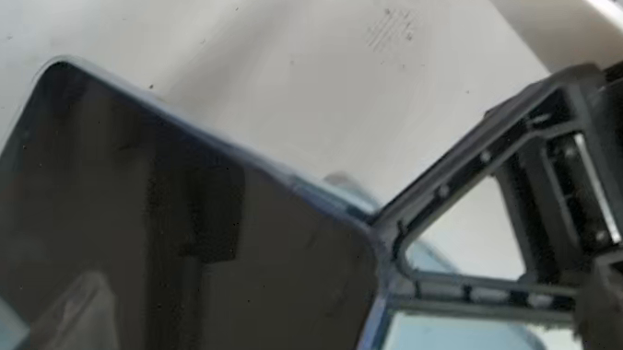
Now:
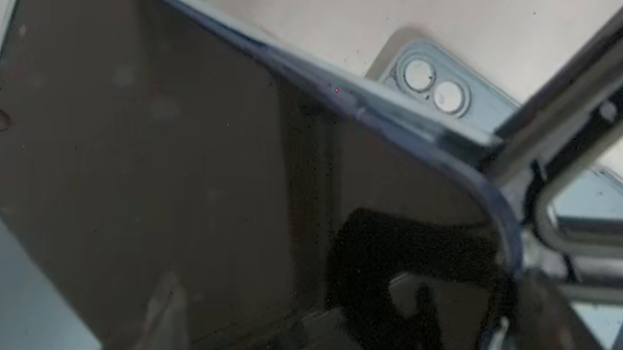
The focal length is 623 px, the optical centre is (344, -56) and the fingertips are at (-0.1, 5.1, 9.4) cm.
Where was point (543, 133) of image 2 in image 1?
[406, 203]
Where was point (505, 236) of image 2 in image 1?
[380, 261]
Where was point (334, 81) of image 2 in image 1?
[280, 170]
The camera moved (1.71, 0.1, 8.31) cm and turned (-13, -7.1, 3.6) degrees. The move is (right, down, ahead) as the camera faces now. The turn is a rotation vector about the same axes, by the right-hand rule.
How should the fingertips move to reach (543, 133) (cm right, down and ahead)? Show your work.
Match in image 1: (406, 203)
Lens distortion: small, but non-square pixels can throw off triangulation
Depth by eye ≈ 10.6 cm
Right of the camera ≈ 3.4 cm
Down from the camera ≈ 3.0 cm
Offset = (right, down, depth) − fingertips = (3.4, 3.0, 10.6) − (-0.1, 5.1, 9.4) = (3.5, -2.1, 1.2) cm
If I closed now, would that point be between the fingertips? no
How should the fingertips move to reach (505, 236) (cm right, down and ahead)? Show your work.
Match in image 1: (380, 261)
Lens distortion: small, but non-square pixels can throw off triangulation
Depth by eye ≈ 10.0 cm
Right of the camera ≈ 2.6 cm
Down from the camera ≈ 4.4 cm
Offset = (right, down, depth) − fingertips = (2.6, 4.4, 10.0) − (-0.1, 5.1, 9.4) = (2.7, -0.7, 0.6) cm
If I closed now, would that point be between the fingertips? maybe
